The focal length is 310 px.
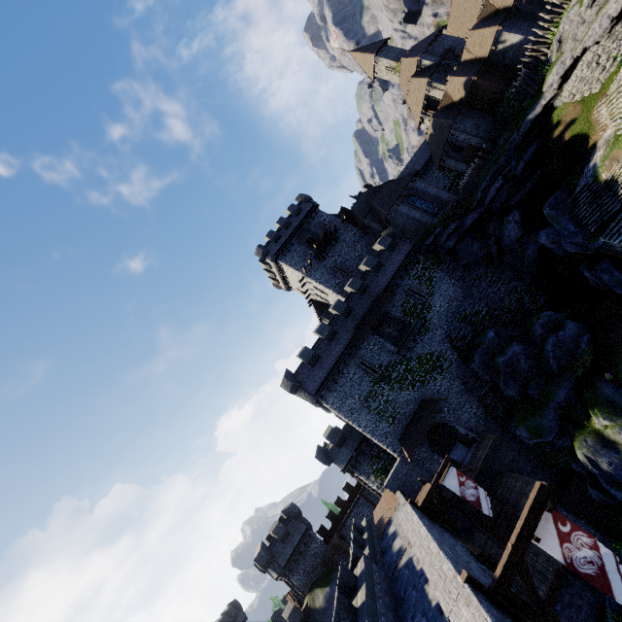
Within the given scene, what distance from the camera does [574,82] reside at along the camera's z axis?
966 inches

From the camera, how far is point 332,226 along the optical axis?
4334 centimetres

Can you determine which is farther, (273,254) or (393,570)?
(273,254)

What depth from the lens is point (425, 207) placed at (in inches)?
1426

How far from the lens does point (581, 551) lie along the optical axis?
28.1ft

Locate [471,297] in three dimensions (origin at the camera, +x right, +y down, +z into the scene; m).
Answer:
(16.13, -1.32, 31.19)

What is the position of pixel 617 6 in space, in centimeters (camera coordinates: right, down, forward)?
(2000, -1987, 2028)

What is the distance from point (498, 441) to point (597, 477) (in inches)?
280

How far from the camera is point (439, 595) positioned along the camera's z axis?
9.06 m

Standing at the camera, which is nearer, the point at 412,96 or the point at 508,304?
the point at 508,304

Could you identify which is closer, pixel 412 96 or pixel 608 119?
pixel 608 119

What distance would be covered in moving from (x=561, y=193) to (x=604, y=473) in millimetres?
21235

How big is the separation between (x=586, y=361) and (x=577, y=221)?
10.8 meters

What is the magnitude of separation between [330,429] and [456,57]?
48.6 meters

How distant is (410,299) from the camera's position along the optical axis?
32281mm

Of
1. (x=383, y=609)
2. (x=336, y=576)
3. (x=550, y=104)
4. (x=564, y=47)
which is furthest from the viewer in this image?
(x=336, y=576)

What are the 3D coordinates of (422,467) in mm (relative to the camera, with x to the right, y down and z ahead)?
(9622, 13571, 26891)

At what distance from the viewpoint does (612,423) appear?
758 inches

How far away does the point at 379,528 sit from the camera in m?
24.6

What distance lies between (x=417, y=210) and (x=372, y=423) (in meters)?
24.0

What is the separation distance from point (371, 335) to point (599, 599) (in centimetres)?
2152

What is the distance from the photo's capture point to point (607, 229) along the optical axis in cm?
2038

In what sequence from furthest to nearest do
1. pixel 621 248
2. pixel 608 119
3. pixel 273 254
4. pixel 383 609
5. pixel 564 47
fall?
pixel 273 254 > pixel 564 47 > pixel 608 119 > pixel 621 248 > pixel 383 609
